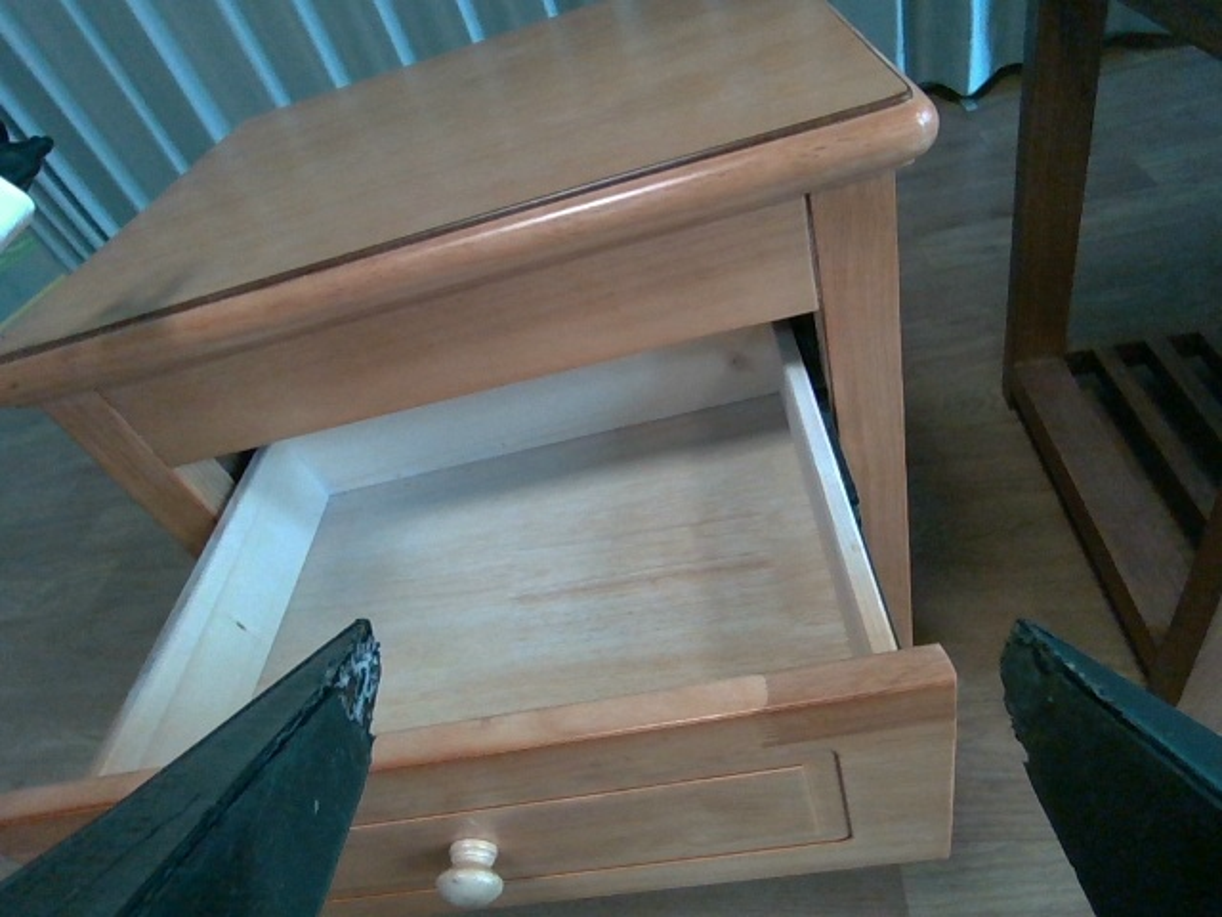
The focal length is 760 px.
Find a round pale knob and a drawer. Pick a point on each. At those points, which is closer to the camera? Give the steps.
Round pale knob: pixel (468, 883), depth ≈ 28.6 cm
Drawer: pixel (659, 753), depth ≈ 25.3 cm
Compare the depths: 25.3 < 28.6
Closer to the camera: drawer
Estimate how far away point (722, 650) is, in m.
0.38
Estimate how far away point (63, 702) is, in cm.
93.3
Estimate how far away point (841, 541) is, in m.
0.32
